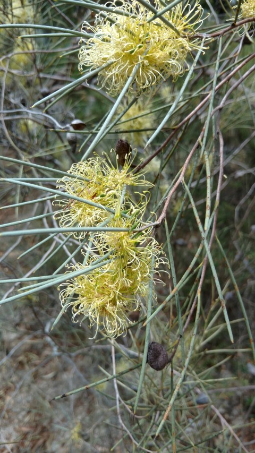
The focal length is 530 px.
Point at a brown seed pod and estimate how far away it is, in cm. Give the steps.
Position in the image: (157, 356)
Edges: (153, 341), (160, 369)
Apparent size = sqrt((160 - 153)^2 + (369 - 341)^2) = 29 px
Physical size: about 1.4 cm
Distance from the camera = focal length * physical size / apparent size = 530 * 1.4 / 29 = 25.6 cm
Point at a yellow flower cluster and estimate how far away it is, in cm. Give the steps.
Position in the image: (119, 248)
Edges: (102, 159), (113, 335)
Apparent size = sqrt((113 - 102)^2 + (335 - 159)^2) = 176 px
Physical size: about 8.9 cm
Distance from the camera = focal length * physical size / apparent size = 530 * 8.9 / 176 = 26.8 cm
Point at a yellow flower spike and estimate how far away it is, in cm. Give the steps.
Position in the image: (113, 280)
Edges: (81, 321), (145, 232)
Apparent size = sqrt((145 - 81)^2 + (321 - 232)^2) = 110 px
Physical size: about 5.4 cm
Distance from the camera = focal length * physical size / apparent size = 530 * 5.4 / 110 = 26.0 cm
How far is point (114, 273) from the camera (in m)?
0.25
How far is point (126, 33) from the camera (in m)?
0.26
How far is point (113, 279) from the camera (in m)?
0.25
